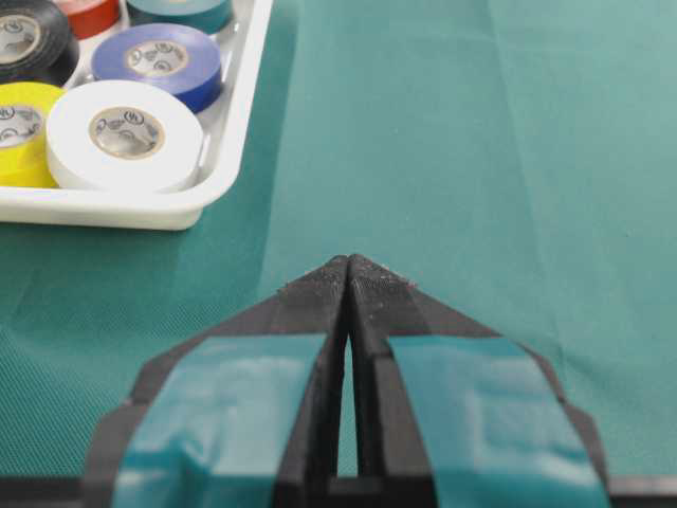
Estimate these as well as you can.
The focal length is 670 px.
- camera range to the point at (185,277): 10 inches
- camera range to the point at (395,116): 13 inches
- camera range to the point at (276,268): 11 inches
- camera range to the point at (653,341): 10 inches
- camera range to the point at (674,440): 9 inches
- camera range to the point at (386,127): 13 inches
